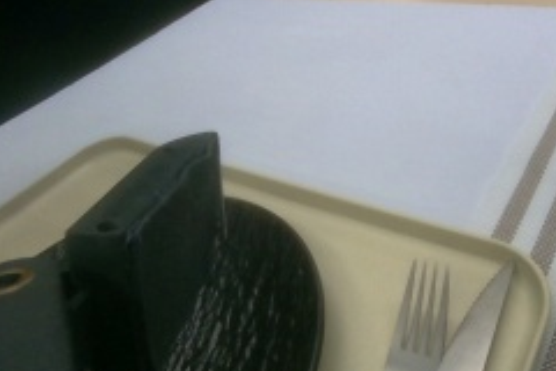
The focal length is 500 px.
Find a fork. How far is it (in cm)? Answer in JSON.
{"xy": [415, 353], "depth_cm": 22.5}
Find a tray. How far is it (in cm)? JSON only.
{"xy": [364, 242], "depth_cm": 28.6}
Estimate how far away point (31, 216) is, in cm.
36.4
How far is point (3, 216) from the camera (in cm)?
36.2
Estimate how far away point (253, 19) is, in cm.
58.8
